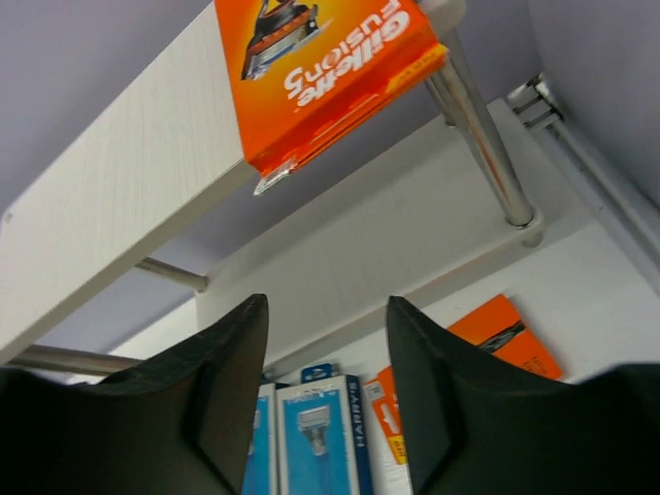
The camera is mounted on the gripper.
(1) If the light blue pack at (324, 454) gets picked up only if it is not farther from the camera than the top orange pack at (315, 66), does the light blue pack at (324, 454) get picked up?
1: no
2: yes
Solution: 1
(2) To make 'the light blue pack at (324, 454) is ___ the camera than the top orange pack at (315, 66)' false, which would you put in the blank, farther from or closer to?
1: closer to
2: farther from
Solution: 1
